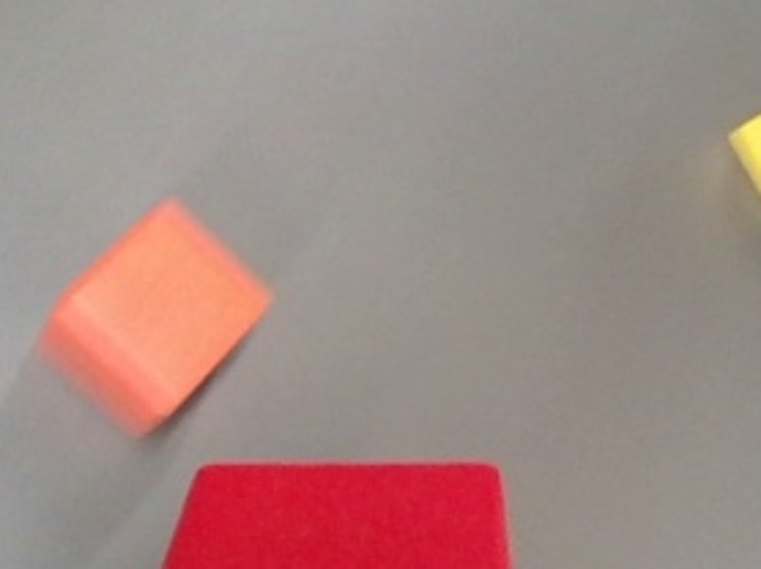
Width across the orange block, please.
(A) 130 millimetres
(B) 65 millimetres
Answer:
B
